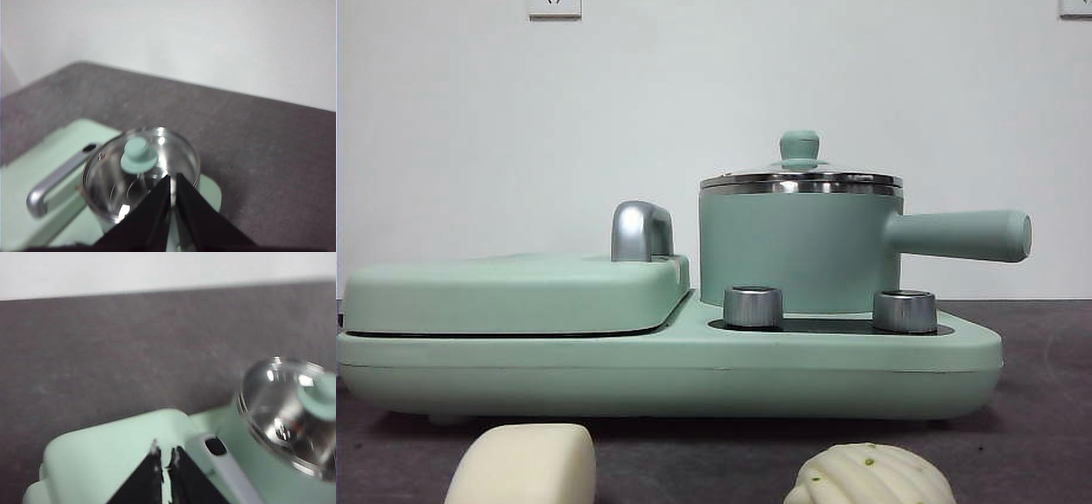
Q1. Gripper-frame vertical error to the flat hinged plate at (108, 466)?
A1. 14.1 centimetres down.

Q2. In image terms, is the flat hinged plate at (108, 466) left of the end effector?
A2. Yep.

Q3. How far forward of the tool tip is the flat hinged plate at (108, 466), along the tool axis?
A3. 19.8 centimetres.

